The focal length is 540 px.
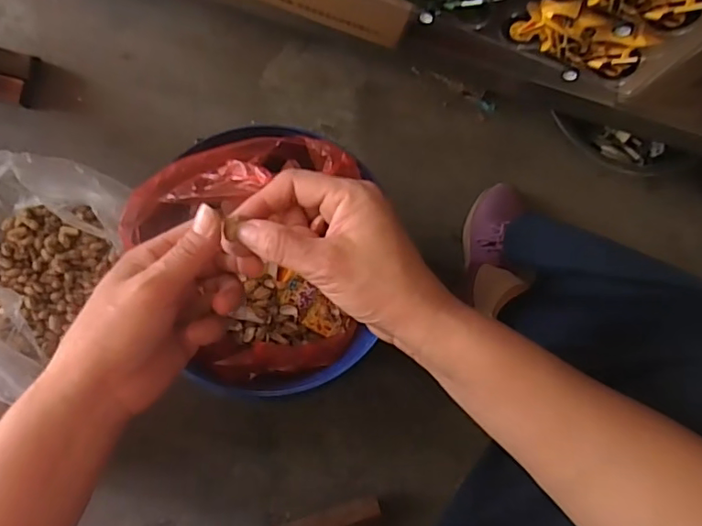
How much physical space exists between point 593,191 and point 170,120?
2.095 feet

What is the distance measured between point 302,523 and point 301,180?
1.871ft

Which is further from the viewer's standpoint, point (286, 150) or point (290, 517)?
point (290, 517)

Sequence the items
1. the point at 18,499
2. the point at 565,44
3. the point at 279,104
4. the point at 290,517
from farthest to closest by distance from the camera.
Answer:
the point at 279,104 > the point at 290,517 > the point at 565,44 > the point at 18,499

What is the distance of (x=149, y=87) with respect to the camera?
0.77 metres

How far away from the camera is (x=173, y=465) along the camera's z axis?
2.355 feet

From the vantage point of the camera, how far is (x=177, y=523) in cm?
70.5

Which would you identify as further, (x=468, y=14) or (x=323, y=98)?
(x=323, y=98)

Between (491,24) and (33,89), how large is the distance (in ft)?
2.04

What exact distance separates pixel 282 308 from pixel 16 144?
474 millimetres

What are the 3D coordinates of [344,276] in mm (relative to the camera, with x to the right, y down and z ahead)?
(-4, 7, 282)

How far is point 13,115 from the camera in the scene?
28.73 inches

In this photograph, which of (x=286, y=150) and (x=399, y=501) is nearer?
(x=286, y=150)

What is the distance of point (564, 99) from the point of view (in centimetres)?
84.2

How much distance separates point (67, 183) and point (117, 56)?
272 millimetres

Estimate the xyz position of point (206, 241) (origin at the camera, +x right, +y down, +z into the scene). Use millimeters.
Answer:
(-79, -12, 291)

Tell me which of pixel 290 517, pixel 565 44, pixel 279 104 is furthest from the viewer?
pixel 279 104

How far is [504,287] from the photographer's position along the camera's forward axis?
0.68 metres

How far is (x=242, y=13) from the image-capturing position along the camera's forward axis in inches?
32.21

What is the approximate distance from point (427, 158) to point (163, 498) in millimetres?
606

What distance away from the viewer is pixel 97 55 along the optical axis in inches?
30.24

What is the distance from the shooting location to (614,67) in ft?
1.48

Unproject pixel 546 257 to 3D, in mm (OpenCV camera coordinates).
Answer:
(179, -5, 511)
